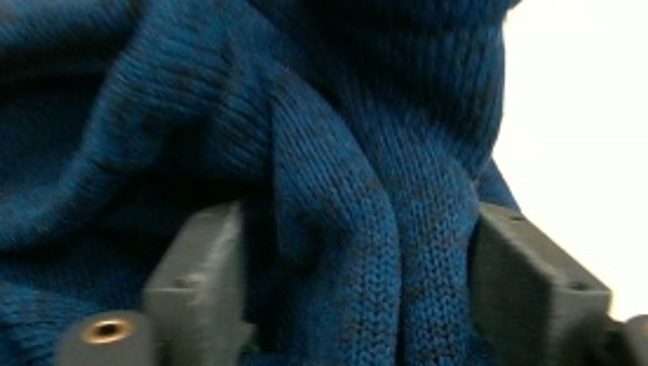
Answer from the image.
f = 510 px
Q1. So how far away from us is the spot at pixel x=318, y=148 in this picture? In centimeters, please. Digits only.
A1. 9.2

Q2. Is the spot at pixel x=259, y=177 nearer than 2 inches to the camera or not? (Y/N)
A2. N

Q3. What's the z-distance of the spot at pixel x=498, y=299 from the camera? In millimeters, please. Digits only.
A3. 87

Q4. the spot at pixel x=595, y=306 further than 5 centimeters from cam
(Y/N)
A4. Y

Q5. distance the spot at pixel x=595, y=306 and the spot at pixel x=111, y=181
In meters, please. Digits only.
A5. 0.084

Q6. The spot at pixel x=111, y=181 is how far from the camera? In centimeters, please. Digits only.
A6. 9.5

